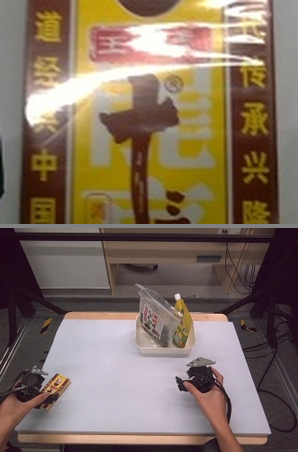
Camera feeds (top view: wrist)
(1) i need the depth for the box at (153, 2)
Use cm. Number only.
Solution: 10.6
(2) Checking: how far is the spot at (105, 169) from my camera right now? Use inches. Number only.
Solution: 4.0
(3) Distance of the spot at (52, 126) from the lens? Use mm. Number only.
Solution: 102
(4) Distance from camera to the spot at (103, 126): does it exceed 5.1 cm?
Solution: yes
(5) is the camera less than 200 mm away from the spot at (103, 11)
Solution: yes
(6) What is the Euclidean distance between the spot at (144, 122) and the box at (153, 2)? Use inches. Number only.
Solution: 1.1
